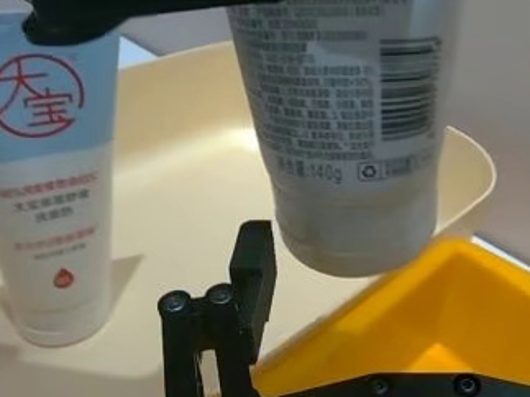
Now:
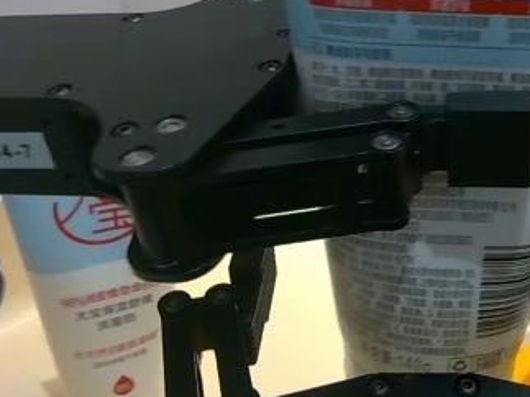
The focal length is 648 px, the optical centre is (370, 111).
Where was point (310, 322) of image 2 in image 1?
hidden
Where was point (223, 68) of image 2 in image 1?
out of view
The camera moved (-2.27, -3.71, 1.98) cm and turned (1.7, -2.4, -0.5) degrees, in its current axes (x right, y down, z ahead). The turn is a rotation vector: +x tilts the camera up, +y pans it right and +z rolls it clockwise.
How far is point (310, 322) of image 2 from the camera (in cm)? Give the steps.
Match in image 1: hidden, so can't triangulate
Depth: about 40.5 cm
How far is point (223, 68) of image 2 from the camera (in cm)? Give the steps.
Match in image 1: out of view, so can't triangulate
Depth: about 11.3 cm
